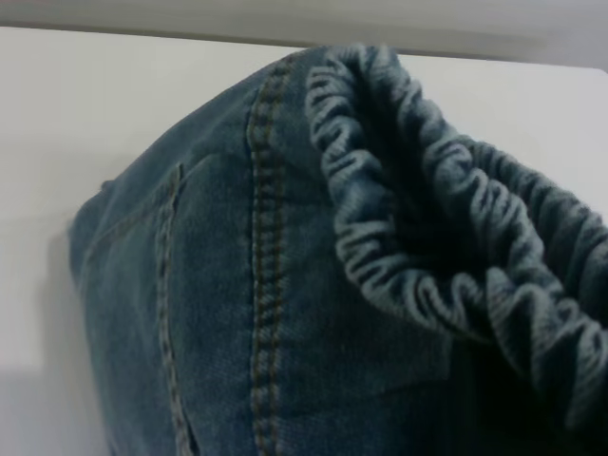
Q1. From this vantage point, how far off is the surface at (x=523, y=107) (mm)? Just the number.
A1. 710

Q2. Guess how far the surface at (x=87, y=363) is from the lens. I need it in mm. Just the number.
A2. 387

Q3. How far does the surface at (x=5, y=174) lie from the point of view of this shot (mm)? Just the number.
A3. 404

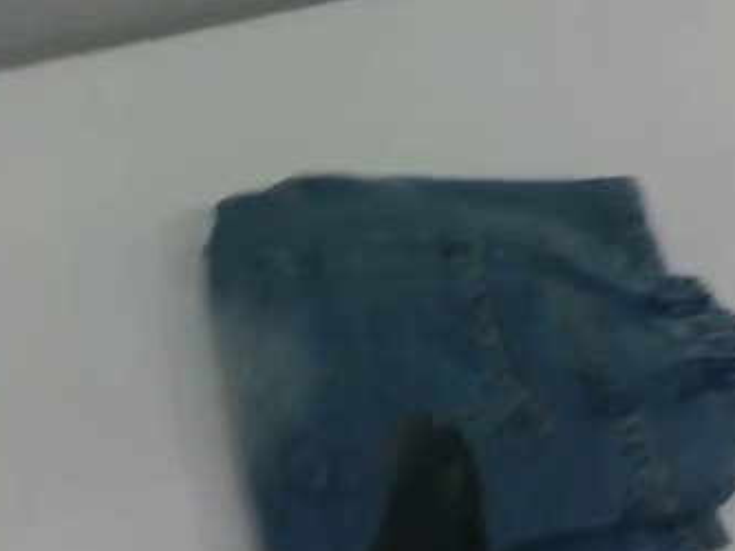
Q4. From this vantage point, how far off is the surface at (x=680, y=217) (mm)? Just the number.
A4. 805

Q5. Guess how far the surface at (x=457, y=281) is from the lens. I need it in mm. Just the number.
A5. 702

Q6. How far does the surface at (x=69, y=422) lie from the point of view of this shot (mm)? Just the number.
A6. 676

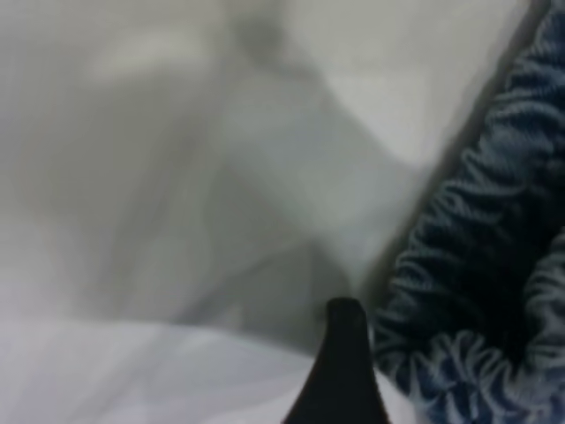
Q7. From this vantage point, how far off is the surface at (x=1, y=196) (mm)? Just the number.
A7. 112

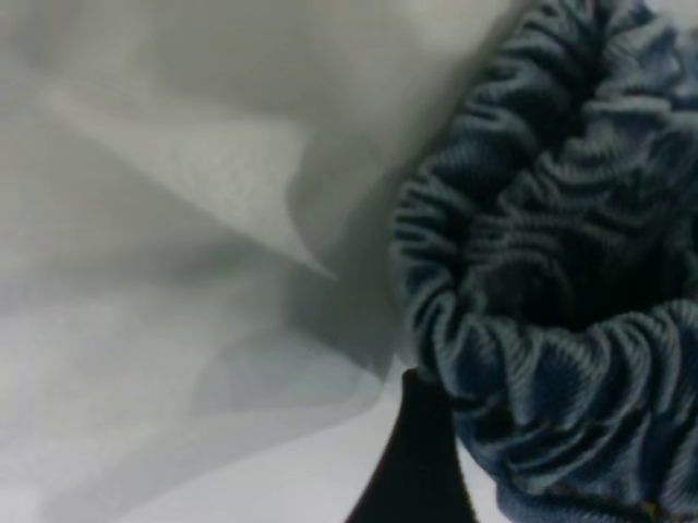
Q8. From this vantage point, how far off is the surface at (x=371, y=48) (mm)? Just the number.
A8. 141

